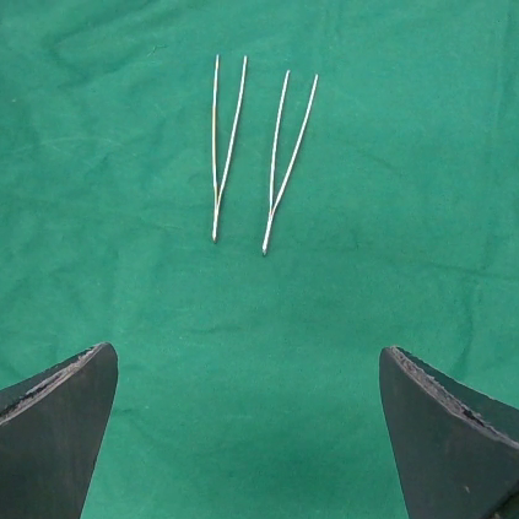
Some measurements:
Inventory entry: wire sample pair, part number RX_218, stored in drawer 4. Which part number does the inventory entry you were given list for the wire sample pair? RX_218
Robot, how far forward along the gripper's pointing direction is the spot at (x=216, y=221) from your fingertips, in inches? About 6.8 in along the axis.
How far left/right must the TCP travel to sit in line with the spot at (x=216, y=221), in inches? 1.2 in to the left, approximately.
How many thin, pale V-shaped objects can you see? There are two of them.
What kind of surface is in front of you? A green cloth
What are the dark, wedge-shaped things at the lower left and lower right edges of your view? They look like the fingers of your own gripper.
